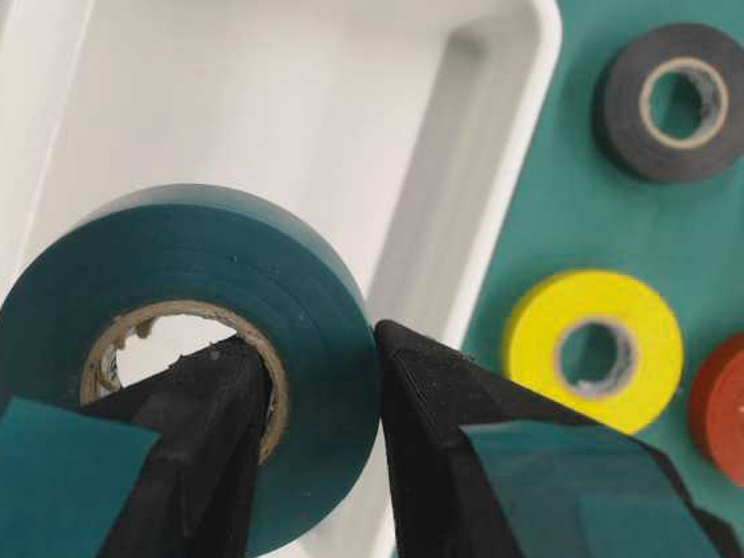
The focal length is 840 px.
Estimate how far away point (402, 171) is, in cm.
38.4
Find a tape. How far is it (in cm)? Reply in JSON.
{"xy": [572, 300], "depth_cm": 36.7}
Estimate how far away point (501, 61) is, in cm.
37.1
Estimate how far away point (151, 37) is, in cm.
37.6
